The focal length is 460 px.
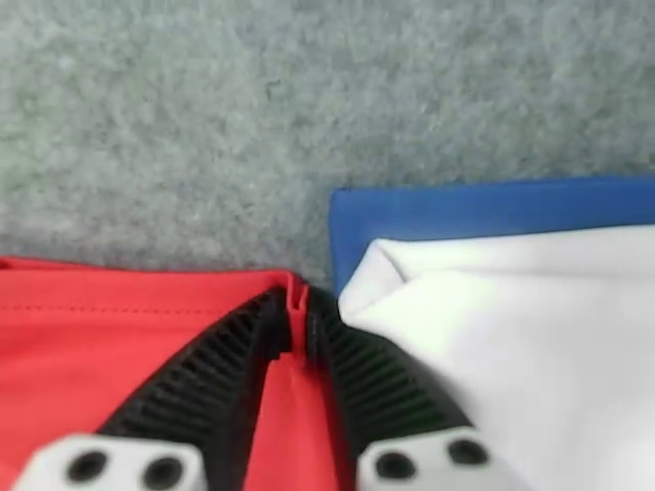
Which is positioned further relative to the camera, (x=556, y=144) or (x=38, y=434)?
(x=38, y=434)

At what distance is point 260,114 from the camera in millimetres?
103

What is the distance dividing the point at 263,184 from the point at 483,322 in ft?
0.191

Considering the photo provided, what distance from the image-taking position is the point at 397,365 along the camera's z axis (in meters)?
0.098

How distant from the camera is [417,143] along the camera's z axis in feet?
0.341

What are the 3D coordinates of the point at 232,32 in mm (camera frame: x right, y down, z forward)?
(-19, -43, 97)

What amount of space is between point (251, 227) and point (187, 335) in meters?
0.033

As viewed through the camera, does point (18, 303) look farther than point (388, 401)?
Yes

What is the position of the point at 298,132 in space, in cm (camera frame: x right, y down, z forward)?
(-0.5, -2.4, 10.4)

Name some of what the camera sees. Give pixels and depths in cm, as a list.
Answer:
- blue shirt [481, 209]: 10.0 cm

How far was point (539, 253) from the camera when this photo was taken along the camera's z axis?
101 millimetres

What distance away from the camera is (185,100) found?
10.2 cm

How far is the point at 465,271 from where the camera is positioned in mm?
100

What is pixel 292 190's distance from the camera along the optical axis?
10.9 cm

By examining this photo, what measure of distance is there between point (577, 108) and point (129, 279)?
110mm

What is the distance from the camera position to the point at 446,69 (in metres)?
0.098
